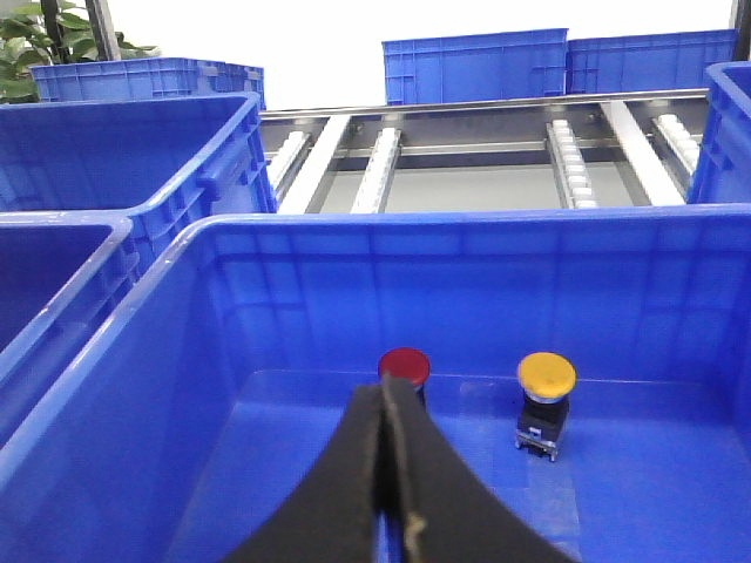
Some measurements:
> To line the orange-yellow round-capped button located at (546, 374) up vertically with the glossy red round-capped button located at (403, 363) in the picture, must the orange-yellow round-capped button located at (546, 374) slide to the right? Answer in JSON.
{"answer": "no"}
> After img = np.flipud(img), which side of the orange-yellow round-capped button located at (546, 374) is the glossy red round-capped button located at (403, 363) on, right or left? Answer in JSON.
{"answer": "left"}
